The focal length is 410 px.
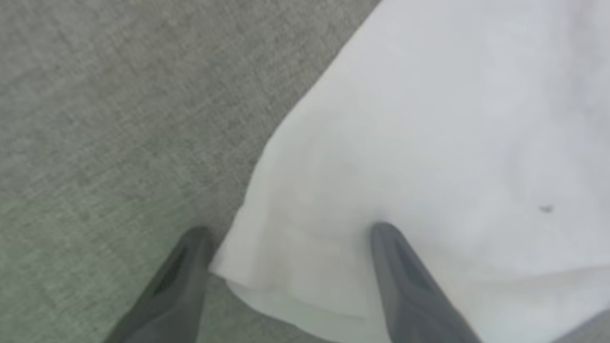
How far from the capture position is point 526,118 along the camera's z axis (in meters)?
0.11

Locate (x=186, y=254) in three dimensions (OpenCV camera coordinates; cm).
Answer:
(-2.6, 1.9, 8.9)

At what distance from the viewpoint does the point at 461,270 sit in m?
0.11

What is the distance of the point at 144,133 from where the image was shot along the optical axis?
0.10m

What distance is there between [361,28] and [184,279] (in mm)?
72

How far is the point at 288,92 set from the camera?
9.9 centimetres

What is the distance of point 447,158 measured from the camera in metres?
0.10

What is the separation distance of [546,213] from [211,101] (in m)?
0.09

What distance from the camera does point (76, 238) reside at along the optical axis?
0.305 ft

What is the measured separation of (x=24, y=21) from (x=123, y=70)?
0.03m

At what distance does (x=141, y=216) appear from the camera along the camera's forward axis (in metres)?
0.10

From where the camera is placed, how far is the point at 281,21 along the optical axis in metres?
0.10

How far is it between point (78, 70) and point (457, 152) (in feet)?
0.31

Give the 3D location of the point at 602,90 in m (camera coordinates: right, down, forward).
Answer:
(0.082, -0.023, 0.110)

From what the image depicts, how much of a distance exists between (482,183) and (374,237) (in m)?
0.03

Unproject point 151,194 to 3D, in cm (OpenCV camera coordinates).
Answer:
(-3.6, 0.5, 9.5)

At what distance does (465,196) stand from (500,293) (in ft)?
0.10

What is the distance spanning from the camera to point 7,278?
91 mm
